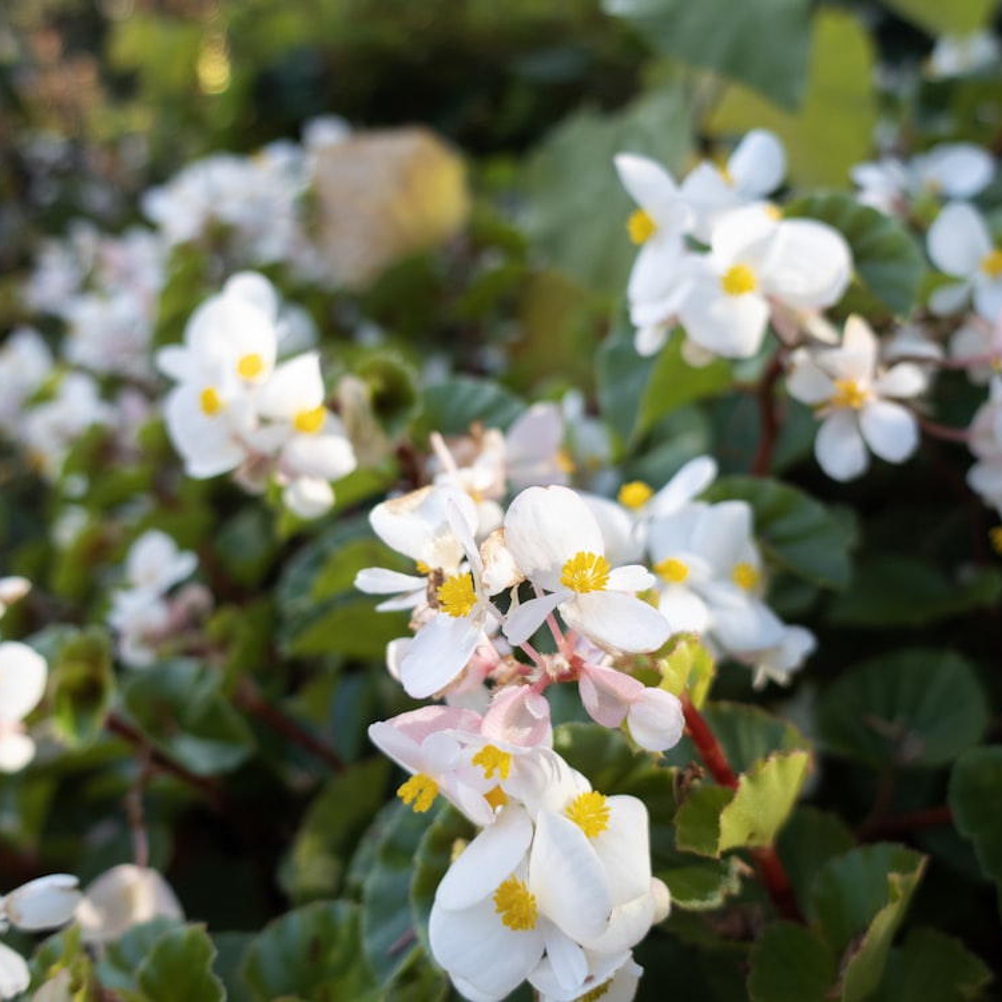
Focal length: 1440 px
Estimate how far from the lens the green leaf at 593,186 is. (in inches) Approx. 20.0 inches.
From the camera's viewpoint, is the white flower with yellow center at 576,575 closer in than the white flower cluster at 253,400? Yes.
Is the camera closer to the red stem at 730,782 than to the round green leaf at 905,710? Yes.
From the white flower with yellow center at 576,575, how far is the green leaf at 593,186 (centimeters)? Approx. 29.9 centimeters.
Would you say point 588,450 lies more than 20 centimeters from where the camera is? Yes.
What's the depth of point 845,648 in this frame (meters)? Approx. 0.402 meters.
